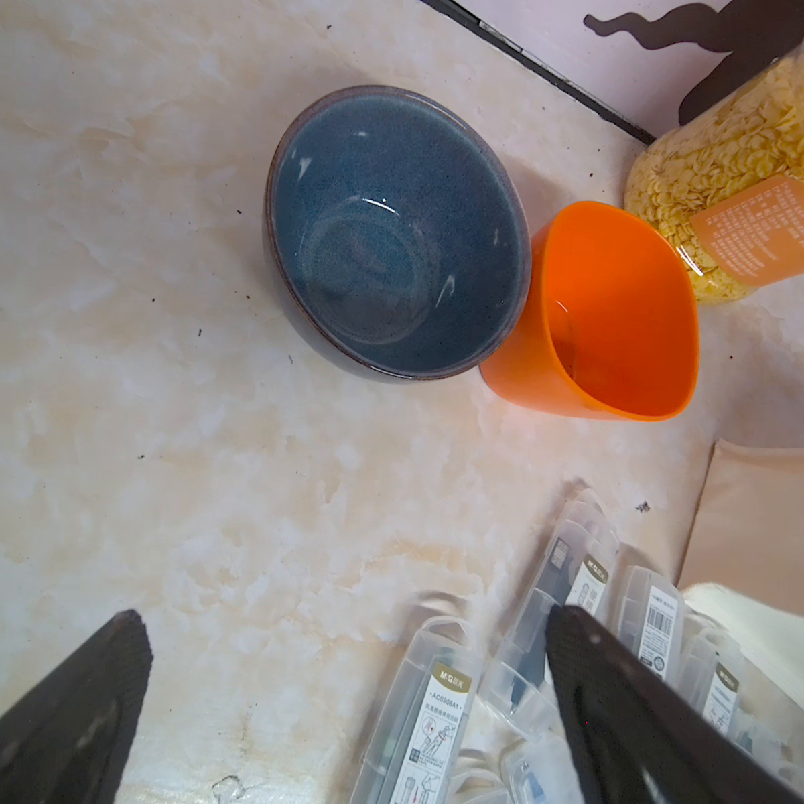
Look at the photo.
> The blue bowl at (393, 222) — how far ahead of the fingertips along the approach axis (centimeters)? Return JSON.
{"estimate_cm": 22.5}
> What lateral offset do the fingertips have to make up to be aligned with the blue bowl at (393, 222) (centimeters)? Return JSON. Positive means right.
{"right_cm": 3.1}
